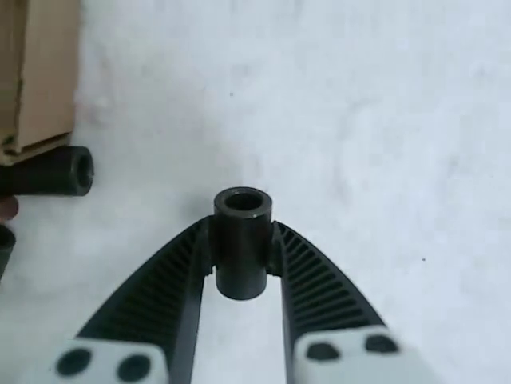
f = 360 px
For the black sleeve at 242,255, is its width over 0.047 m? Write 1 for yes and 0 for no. 0
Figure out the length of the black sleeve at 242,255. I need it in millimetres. About 40 mm.
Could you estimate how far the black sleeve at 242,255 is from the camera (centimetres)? About 12.1 cm.
